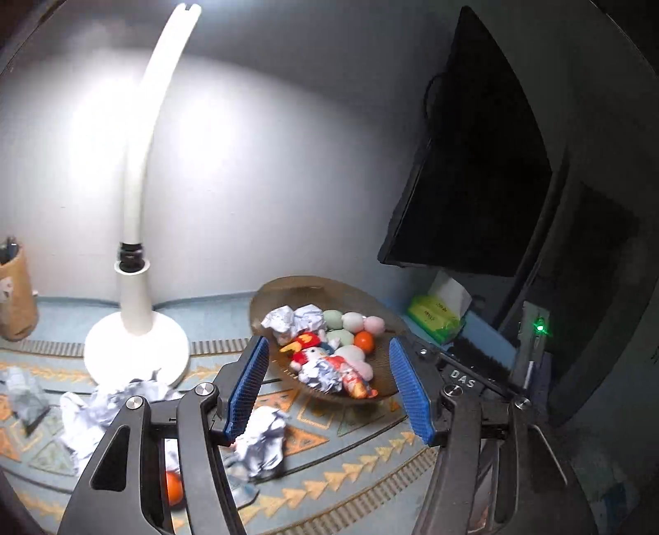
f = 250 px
> how far past the white desk lamp at (136, 350) is the dark monitor at (474, 165), depth-wise
(in cm)
approximately 12.1cm
> In this image, is the surface at (470, 332) over 72cm away from the camera?
no
> please estimate depth for the surface at (321, 92)
(in cm)
approximately 30.6cm
> Measure how far the white desk lamp at (136, 350) and the dark monitor at (474, 165) are from each other. (in cm)
approximately 60.4cm
> What's the z-distance of the surface at (287, 112) from the camera (cm)?
approximately 30.3cm
> Please estimate how far the brown woven tray at (288, 284) lies from the surface at (156, 397). (in cm)
approximately 29.9cm
> depth of the red snack packet at (354, 379)
(in cm)
approximately 29.7cm
> Could you estimate how far the orange at (363, 340) is from the camera (cm)?
approximately 40.6cm
